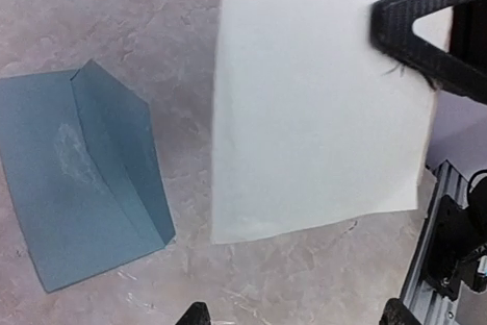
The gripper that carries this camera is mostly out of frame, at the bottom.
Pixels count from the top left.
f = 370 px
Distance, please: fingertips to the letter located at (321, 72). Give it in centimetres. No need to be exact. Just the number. 7
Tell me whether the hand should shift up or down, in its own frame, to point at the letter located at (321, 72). up
